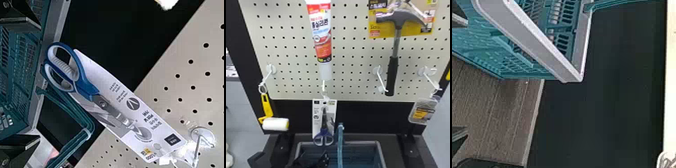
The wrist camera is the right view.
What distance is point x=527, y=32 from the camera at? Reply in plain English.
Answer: Its depth is about 5.5 inches.
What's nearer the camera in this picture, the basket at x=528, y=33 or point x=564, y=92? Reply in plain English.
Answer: Going with the basket at x=528, y=33.
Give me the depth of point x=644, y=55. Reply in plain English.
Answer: The depth is 16.1 inches.
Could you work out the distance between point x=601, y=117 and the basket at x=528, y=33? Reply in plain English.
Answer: Roughly 11.4 inches in a straight line.
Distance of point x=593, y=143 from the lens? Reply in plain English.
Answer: Approximately 15.3 inches.
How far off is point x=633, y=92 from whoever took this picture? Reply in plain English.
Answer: I'd say 15.5 inches.
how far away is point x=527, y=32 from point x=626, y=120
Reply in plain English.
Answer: Close to 11.5 inches.
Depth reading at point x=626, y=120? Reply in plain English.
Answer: Point x=626, y=120 sits about 15.0 inches away.
